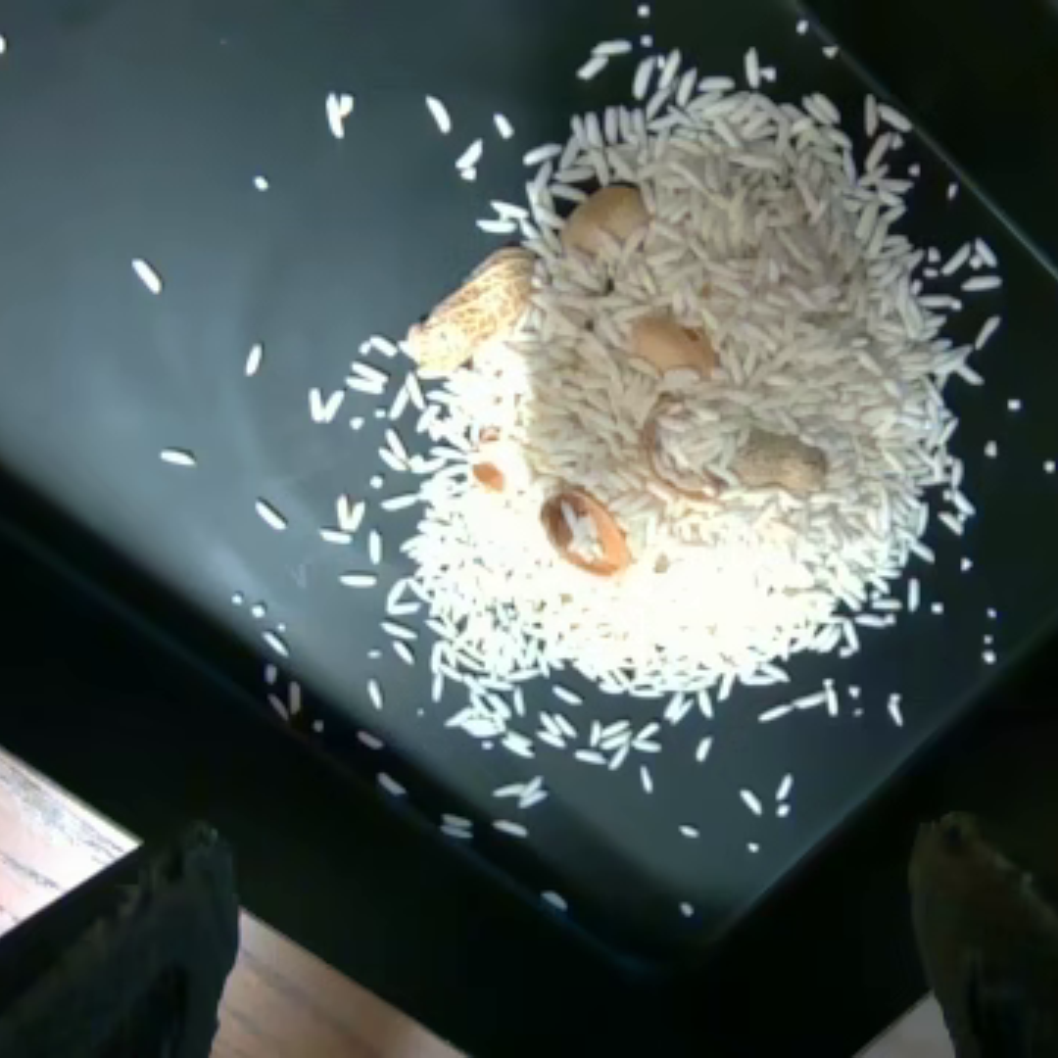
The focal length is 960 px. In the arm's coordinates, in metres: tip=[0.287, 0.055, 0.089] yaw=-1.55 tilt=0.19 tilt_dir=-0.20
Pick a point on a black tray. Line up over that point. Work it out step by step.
Black tray: at (95, 689)
Going straight down, the gripper lands at: (544, 576)
Gap right in the image ≈ -0.083 m
Gap up in the image ≈ -0.017 m
Image right, in the arm's axes = (cos(yaw), sin(yaw)) = (cos(-1.55), sin(-1.55)) = (0.021, -1.000)
Image up, in the arm's axes = (-sin(yaw), cos(yaw)) = (1.000, 0.021)
Move = gap right × image right + gap up × image up = -0.083 × (0.021, -1.000) + (-0.017) × (1.000, 0.021) = (-0.019, 0.083) m
Goal = tip + move = (0.287, 0.055) + (-0.019, 0.083) = (0.268, 0.138) m
Distance to move = √((-0.019)² + 0.083²) = 0.085 m
Already lined up (within 0.02 m)? 0.085 ≥ 0.02, so no
